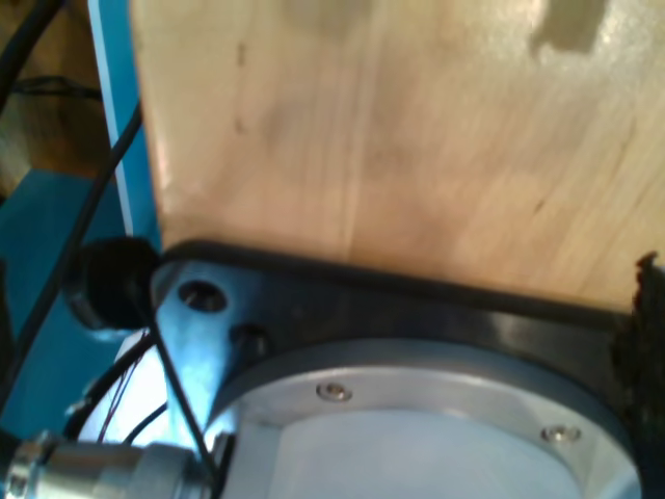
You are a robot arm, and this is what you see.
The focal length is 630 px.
Find a wooden tabletop. Give the pixel, then the depth in centimetres. (394, 135), 11 cm
Check whether the distance from the camera to the surface at (267, 457) exceeds 6 cm. Yes
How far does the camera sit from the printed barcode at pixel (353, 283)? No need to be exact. No printed barcode visible
